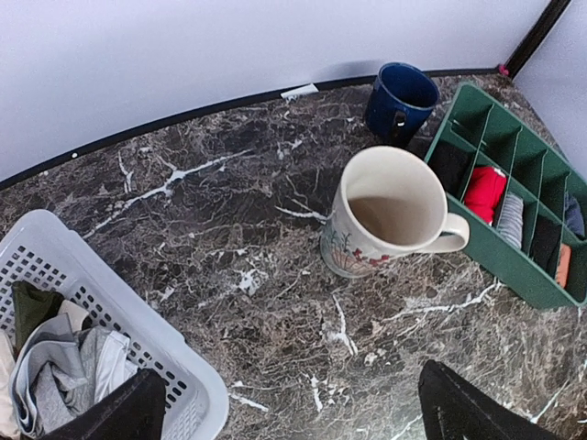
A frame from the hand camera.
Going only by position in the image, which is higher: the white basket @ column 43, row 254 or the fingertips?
The white basket @ column 43, row 254
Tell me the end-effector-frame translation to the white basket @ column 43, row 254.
Left by 256 mm, down by 50 mm and forward by 160 mm
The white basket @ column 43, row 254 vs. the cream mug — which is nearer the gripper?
The cream mug
